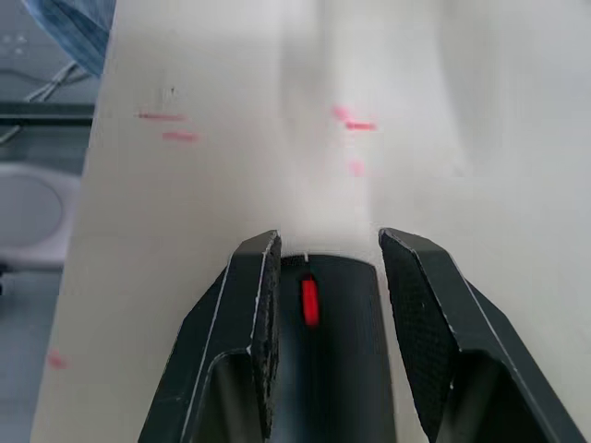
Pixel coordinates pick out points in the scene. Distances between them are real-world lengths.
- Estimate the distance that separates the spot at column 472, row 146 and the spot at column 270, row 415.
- Around 15.2 cm.
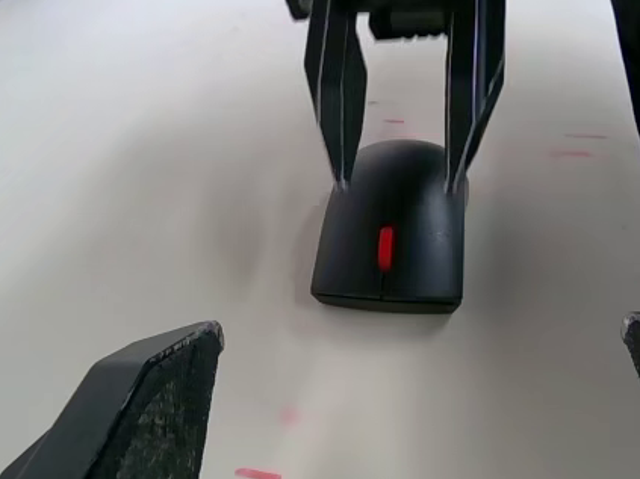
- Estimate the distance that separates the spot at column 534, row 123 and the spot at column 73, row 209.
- Around 25.0 cm.
